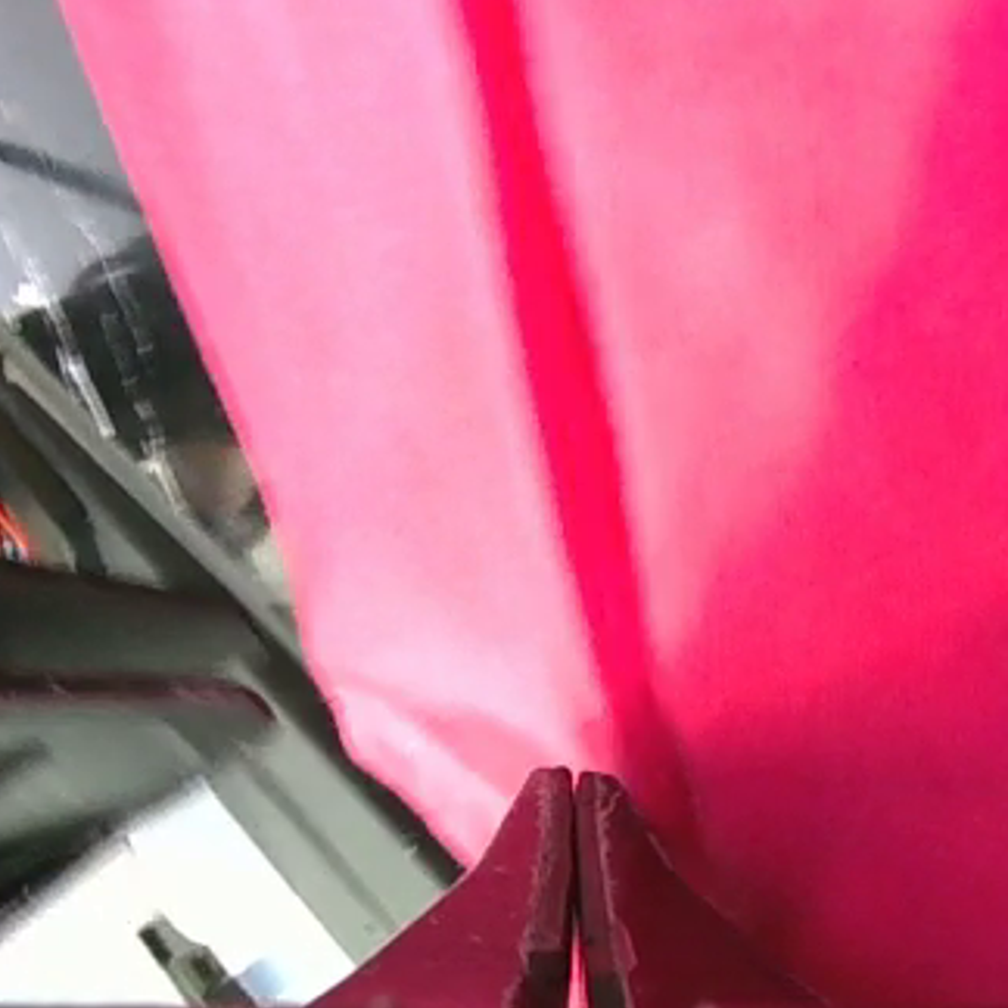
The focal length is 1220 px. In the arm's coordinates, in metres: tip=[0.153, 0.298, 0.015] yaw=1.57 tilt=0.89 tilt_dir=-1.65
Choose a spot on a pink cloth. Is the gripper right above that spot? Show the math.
Pink cloth: at (903, 371)
Going straight down, the gripper lands at: (585, 786)
Offset right in the picture ≈ 0.030 m
Offset up in the picture ≈ 0.074 m
Picture right, in the arm's axes = (cos(yaw), sin(yaw)) = (cos(1.57), sin(1.57)) = (0.001, 1.000)
Picture up, in the arm's axes = (-sin(yaw), cos(yaw)) = (-1.000, 0.001)
Move = offset right × picture right + offset up × picture up = 0.030 × (0.001, 1.000) + 0.074 × (-1.000, 0.001) = (-0.074, 0.030) m
Target = tip + move = (0.153, 0.298) + (-0.074, 0.030) = (0.079, 0.328) m
Distance to move = √((-0.074)² + 0.030²) = 0.080 m
Lined up (within 0.02 m)? 0.080 ≥ 0.02, so no
